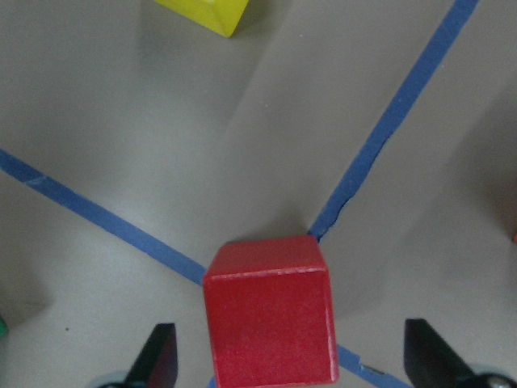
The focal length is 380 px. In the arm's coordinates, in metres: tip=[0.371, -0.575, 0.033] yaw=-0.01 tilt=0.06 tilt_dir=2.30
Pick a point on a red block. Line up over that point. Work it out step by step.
Red block: pixel (268, 298)
Going straight down, the gripper lands at: (287, 329)
Gap right in the image ≈ -0.007 m
Gap up in the image ≈ 0.020 m
Image right, in the arm's axes = (cos(yaw), sin(yaw)) = (cos(-0.01), sin(-0.01)) = (1.000, -0.010)
Image up, in the arm's axes = (-sin(yaw), cos(yaw)) = (0.010, 1.000)
Move = gap right · image right + gap up · image up = -0.007 · (1.000, -0.010) + 0.020 · (0.010, 1.000) = (-0.007, 0.020) m
New position = tip + move = (0.371, -0.575) + (-0.007, 0.020) = (0.364, -0.555) m
Length of the move = √((-0.007)² + 0.020²) = 0.021 m
Lined up before moving (within 0.02 m)? 0.021 ≥ 0.02, so no
